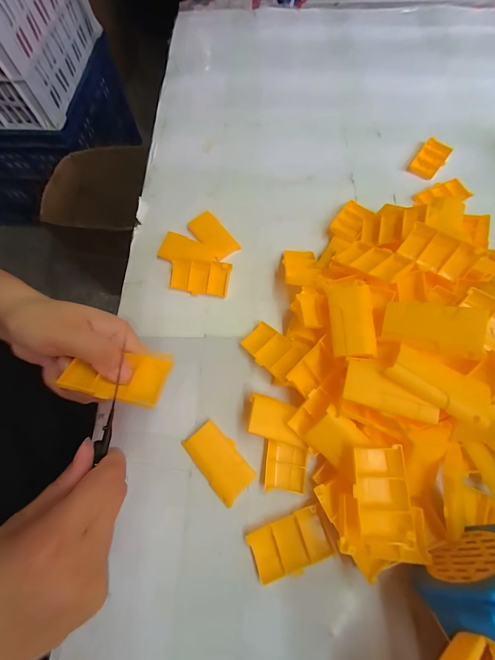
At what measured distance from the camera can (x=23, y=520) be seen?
0.462 ft

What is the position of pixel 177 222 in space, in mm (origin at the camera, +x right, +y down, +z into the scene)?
(-89, -136, 331)

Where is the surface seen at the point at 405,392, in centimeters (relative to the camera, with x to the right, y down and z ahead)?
(11.2, 4.4, 18.6)

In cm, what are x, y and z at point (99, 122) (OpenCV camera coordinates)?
(-57.8, -80.8, 102.0)

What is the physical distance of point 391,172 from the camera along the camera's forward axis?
1.187 feet

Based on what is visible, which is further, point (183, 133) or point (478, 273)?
point (183, 133)

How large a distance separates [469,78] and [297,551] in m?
0.727

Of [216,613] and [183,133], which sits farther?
[183,133]

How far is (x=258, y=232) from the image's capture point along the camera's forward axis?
0.326 m

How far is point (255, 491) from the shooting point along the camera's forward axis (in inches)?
8.99

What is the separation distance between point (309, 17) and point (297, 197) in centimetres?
49.2

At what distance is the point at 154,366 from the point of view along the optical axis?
194 mm

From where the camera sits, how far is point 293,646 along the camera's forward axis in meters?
0.195

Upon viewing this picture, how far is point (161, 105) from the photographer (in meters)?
0.428

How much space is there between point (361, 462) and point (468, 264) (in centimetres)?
20.5

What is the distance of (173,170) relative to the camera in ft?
1.228

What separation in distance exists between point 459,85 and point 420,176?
0.241 meters

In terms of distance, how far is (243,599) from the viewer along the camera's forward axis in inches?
8.02

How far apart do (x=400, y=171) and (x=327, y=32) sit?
0.380 m

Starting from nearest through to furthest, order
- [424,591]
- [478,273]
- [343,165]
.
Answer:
[424,591] → [478,273] → [343,165]

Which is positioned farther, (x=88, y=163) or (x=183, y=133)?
(x=88, y=163)

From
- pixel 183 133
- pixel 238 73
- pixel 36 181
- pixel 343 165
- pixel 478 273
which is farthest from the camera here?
pixel 36 181

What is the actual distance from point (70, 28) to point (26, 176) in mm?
518
